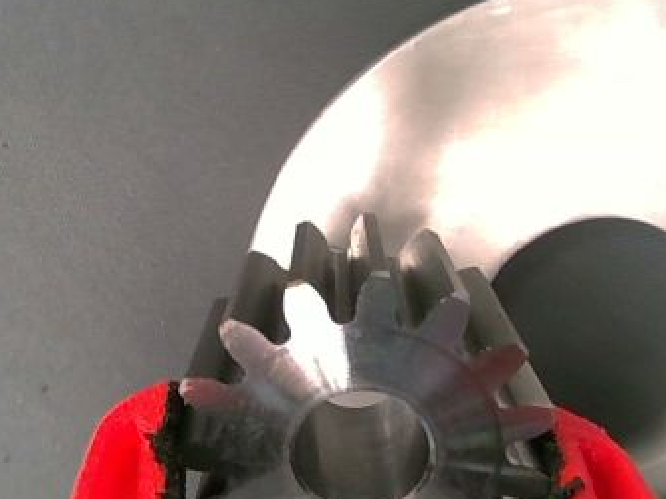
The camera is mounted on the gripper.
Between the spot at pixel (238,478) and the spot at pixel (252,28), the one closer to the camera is the spot at pixel (238,478).
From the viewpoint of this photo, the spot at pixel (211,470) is eighty-six millimetres away.
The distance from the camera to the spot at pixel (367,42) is one hundred forty-one millimetres.
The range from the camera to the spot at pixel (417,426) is eighty-eight millimetres.
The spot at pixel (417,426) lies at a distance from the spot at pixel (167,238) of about seventy-five millimetres.
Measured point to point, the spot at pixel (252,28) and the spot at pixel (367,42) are twenty-one millimetres apart.
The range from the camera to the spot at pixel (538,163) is one hundred thirty-four millimetres.
